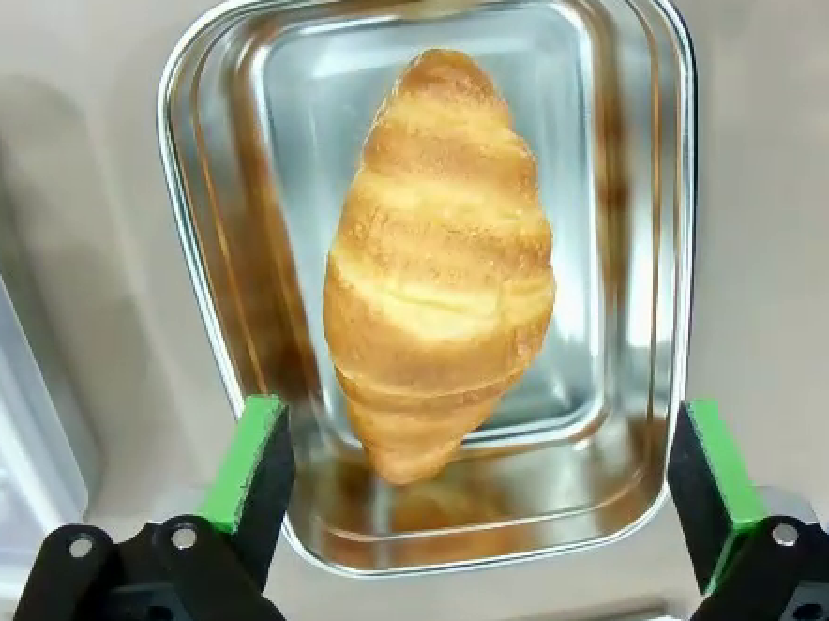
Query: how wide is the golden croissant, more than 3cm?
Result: Yep.
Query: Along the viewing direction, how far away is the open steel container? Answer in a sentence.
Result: Measured from the camera, the open steel container is 17cm away.
